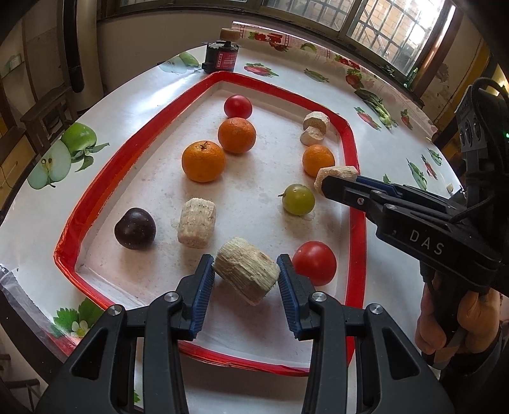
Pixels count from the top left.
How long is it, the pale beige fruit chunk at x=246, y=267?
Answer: 0.036 m
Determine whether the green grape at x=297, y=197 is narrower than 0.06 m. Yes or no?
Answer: yes
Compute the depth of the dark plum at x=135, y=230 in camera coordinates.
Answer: 0.107 m
